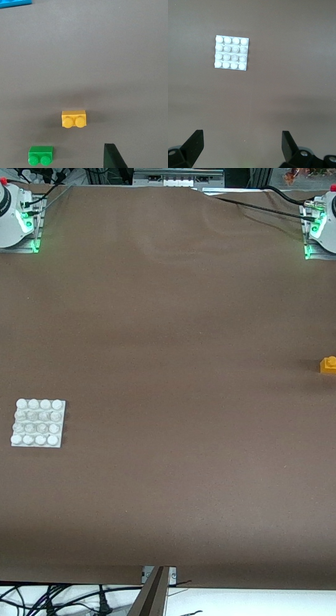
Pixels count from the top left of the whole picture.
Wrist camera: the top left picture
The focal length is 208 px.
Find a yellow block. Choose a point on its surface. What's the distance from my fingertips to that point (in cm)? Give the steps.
Where the fingertips would meet: at (43, 148), depth ≈ 16.4 cm
Yellow block: at (74, 118), depth ≈ 53.7 cm
Forward = object depth - fingertip depth = 53.7 - 16.4 = 37.3 cm
Right of the fingertips ≈ 5.5 cm
Down from the fingertips ≈ 6.4 cm
Distance = √(forward² + right² + down²) = √(37.3² + 5.5² + 6.4²) = 38.2 cm
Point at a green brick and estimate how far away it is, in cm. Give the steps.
Pixel: (41, 156)
Edge pixels: (28, 155), (53, 156)
Apparent size = √((53 - 28)² + (156 - 155)²) = 25 px
Physical size ≈ 6.5 cm
Depth = focal length × physical size / apparent size = 208 × 6.5 / 25 = 54.1 cm
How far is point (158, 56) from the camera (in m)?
0.540
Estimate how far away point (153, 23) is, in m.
0.530
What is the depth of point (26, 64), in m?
0.558
